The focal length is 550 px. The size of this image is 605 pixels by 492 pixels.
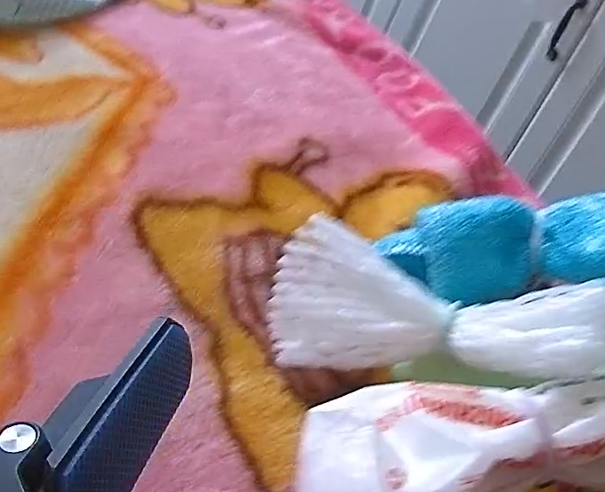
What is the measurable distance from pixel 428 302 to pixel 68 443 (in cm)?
16.7

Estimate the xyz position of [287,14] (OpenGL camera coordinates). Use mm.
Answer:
(-19, 217, -488)

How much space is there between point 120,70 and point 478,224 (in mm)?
254

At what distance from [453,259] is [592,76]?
0.722m

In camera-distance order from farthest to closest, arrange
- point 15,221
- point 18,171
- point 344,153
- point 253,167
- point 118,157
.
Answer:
1. point 344,153
2. point 253,167
3. point 118,157
4. point 18,171
5. point 15,221

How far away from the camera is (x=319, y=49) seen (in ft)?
1.509

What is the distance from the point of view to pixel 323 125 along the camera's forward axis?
1.226 feet

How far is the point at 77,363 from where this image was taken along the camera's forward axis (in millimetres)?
204

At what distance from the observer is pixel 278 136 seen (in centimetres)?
35.0

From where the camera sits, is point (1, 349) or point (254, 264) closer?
point (1, 349)

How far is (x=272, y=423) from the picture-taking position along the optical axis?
0.215m

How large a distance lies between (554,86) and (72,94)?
2.622ft

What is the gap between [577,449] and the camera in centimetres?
16.6

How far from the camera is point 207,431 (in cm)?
20.3

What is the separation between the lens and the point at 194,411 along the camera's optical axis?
0.208 meters

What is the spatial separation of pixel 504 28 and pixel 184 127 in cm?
77.7

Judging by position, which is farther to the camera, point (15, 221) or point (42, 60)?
point (42, 60)

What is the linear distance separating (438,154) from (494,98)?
65.2 cm

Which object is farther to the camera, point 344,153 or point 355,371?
point 344,153

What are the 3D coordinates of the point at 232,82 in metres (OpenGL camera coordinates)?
(-0.052, 0.115, -0.378)

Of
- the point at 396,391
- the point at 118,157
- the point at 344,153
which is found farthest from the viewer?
the point at 344,153

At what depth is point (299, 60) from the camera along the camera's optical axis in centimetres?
43.3

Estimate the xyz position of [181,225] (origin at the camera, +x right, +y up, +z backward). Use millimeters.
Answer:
(-61, 9, -273)
